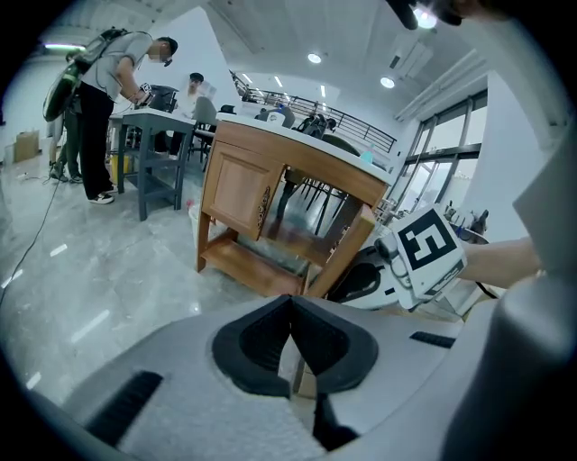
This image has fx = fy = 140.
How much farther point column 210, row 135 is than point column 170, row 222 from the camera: 0.32 metres.
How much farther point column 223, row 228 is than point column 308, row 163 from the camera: 0.44 metres.
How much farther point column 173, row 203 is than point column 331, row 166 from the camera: 0.74 metres.
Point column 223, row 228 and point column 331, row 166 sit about 0.71 metres from each other.
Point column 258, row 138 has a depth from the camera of 0.36 metres.
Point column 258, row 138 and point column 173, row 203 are 1.25 metres apart.
